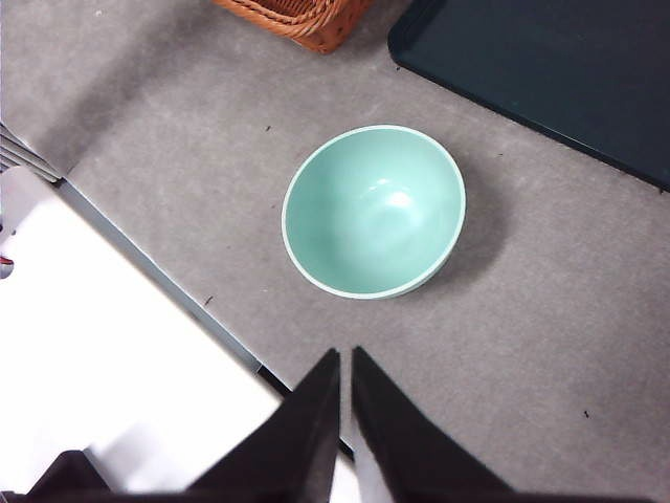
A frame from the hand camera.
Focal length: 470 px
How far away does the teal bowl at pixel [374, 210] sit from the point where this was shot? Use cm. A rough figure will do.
36
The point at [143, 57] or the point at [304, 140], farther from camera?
point at [143, 57]
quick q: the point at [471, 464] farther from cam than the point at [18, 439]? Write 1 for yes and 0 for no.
0
